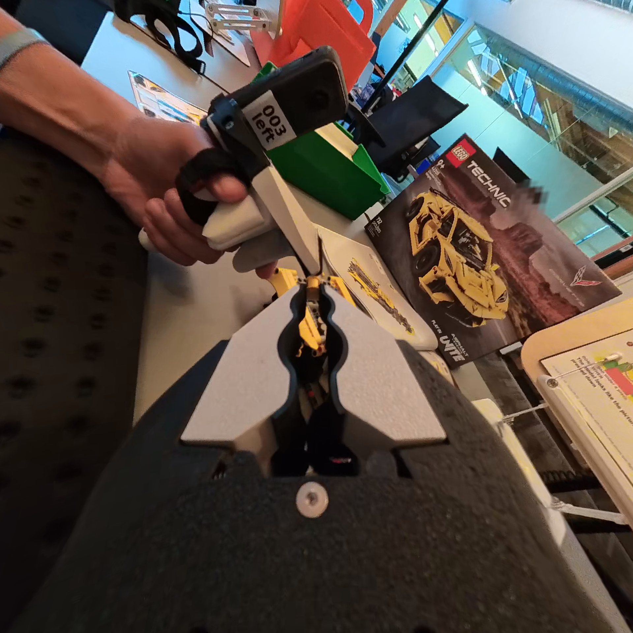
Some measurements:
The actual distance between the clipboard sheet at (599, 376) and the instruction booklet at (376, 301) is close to thirty-two centimetres.
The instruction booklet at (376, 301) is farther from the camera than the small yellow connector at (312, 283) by thirty-one centimetres.
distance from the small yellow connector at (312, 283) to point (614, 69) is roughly five hundred fifteen centimetres
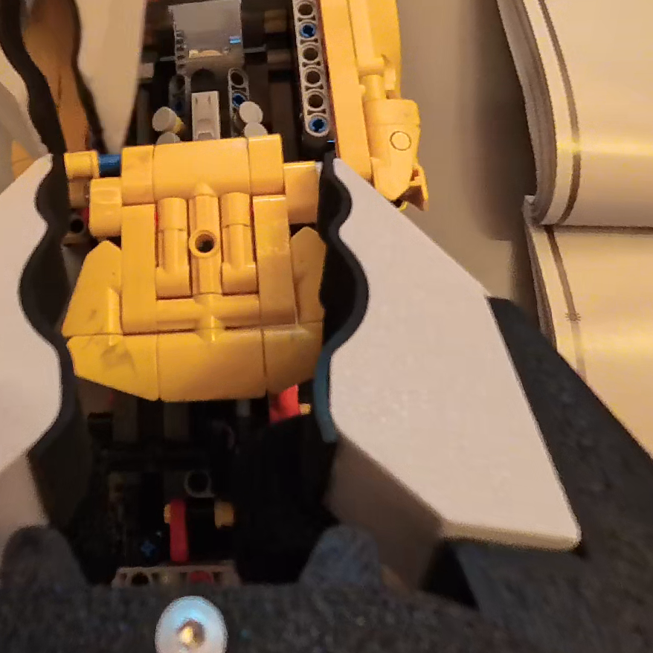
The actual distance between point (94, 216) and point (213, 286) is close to three centimetres.
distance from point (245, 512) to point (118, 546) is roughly four centimetres
